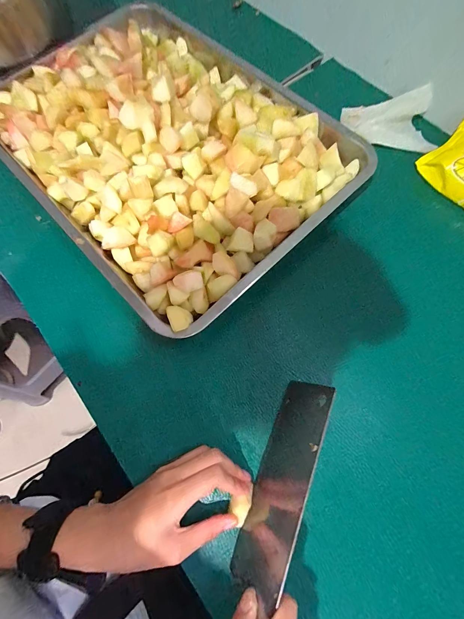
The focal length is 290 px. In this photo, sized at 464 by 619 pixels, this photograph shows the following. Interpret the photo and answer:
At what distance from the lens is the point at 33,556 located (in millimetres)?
239

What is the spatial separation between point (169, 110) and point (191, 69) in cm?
12.2

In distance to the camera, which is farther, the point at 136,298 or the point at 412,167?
the point at 412,167

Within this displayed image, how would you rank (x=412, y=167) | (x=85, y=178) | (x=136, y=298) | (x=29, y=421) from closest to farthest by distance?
(x=136, y=298) → (x=85, y=178) → (x=412, y=167) → (x=29, y=421)

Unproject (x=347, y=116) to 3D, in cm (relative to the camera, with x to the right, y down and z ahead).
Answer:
(16.9, -28.3, 42.4)

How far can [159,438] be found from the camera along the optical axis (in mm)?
311

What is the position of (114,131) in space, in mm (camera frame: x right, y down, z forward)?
(-148, -223, 363)

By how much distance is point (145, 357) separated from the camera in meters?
0.34

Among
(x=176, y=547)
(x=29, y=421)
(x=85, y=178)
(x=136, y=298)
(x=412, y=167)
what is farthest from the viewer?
(x=29, y=421)

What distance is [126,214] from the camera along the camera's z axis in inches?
13.56

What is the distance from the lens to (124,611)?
0.29 meters

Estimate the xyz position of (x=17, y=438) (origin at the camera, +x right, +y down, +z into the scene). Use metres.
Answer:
(-0.828, 0.496, 1.117)

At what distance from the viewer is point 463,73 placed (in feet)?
3.96

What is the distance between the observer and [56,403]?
1.19 m

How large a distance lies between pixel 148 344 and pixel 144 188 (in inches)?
6.91

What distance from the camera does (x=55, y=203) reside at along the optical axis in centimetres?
36.5

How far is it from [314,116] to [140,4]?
0.35 m

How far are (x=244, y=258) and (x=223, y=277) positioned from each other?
39mm

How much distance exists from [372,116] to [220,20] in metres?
0.38

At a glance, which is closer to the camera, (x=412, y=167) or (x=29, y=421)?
(x=412, y=167)

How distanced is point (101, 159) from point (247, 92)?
21.2cm

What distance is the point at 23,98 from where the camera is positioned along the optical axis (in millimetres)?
392

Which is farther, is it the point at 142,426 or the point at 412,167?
the point at 412,167
